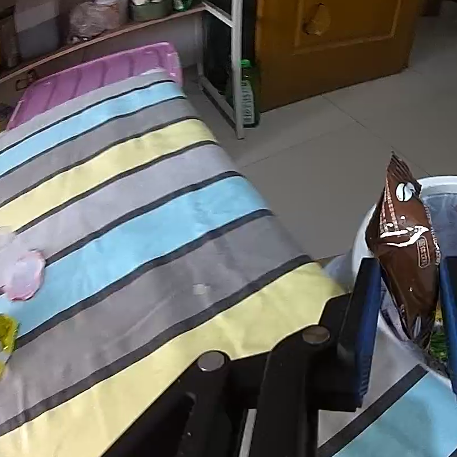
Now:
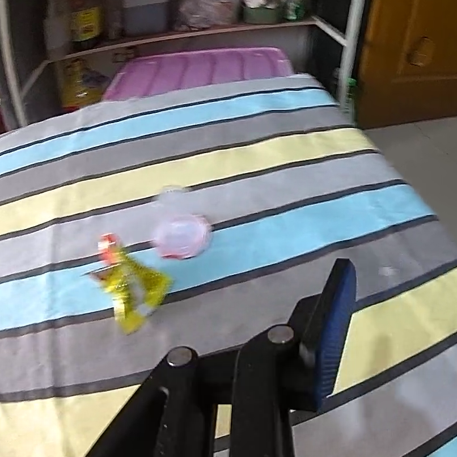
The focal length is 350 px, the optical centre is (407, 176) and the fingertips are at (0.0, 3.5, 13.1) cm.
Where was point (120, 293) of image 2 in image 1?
out of view
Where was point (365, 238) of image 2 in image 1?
[181, 251]
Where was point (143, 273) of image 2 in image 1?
out of view
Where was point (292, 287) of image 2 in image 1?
[108, 319]
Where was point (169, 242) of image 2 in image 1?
[15, 284]
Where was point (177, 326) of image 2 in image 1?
[25, 371]
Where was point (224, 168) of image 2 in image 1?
[63, 193]
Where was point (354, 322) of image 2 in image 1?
[164, 355]
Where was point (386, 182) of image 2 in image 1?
[214, 178]
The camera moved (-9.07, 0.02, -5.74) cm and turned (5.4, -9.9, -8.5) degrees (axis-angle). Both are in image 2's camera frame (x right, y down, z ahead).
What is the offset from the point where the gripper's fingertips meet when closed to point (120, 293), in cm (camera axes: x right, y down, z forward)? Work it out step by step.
In image 1: out of view, so can't triangulate
Depth ≈ 15.6 cm
Right of the camera ≈ -18.3 cm
Down from the camera ≈ 7.4 cm
Offset = (right, down, depth) − fingertips = (-18.3, 7.4, 15.6) − (0.0, 3.5, 13.1) = (-18.3, 3.9, 2.5) cm
Between the fingers? no
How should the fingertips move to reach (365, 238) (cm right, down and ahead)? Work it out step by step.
In image 1: (181, 251)
Lens distortion: too large to triangulate
Depth ≈ 27.1 cm
Right of the camera = (x − centre x) × depth / focal length = (365 − 407) × 27.1 / 350 = -3.3 cm
Down from the camera = (y − centre y) × depth / focal length = (238 − 176) × 27.1 / 350 = 4.8 cm
Offset = (right, down, depth) − fingertips = (-3.3, 4.8, 27.1) − (0.0, 3.5, 13.1) = (-3.3, 1.3, 14.0) cm
Between the fingers? no
